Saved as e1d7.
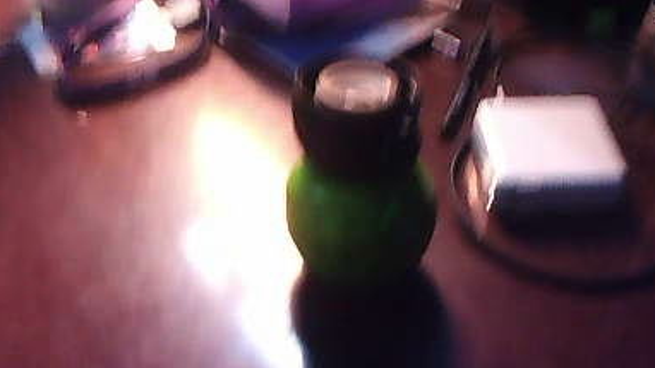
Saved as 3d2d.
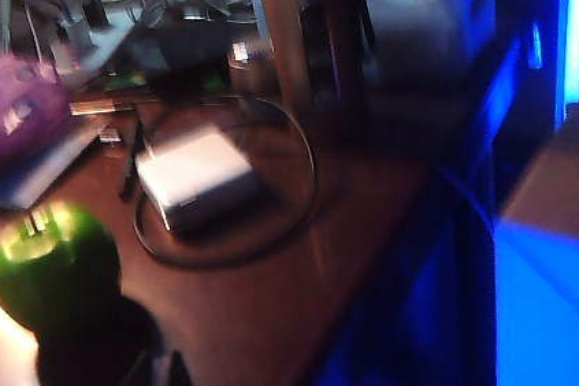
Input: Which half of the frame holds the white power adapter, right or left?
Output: left
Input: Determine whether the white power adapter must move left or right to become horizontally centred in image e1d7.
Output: left
